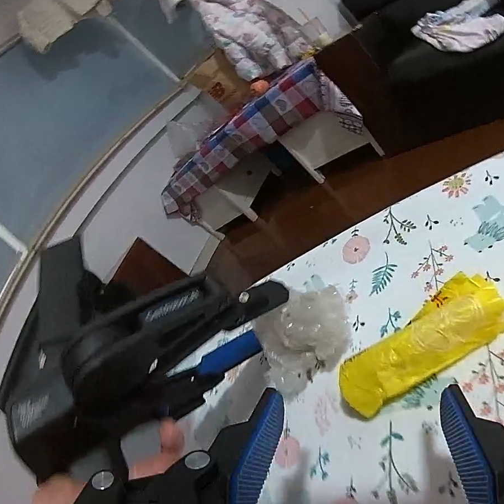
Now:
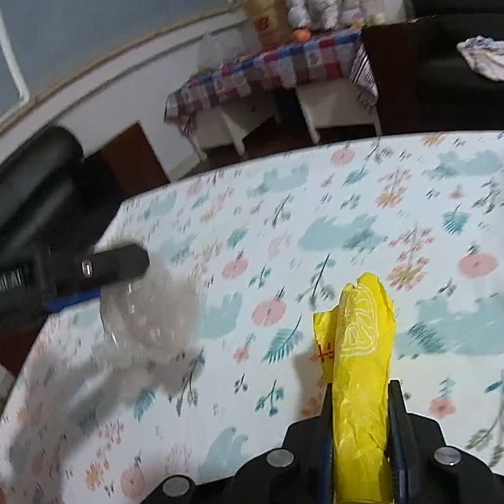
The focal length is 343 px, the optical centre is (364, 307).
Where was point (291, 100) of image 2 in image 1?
[280, 150]
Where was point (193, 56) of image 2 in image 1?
[166, 148]
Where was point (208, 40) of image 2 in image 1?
[174, 127]
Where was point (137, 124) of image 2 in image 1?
[138, 239]
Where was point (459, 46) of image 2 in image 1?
[415, 31]
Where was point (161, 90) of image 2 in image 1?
[151, 193]
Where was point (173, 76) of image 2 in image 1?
[156, 175]
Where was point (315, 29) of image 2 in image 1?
[269, 74]
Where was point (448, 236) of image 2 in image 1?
out of view
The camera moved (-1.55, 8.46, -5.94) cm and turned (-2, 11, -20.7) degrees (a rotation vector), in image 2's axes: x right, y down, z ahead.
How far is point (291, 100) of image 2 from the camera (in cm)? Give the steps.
Same point in image 1: (280, 150)
Lens distortion: too large to triangulate
Depth by eye ≈ 179.7 cm
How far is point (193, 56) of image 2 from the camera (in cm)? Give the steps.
Same point in image 1: (166, 148)
Lens distortion: too large to triangulate
Depth by eye ≈ 152.6 cm
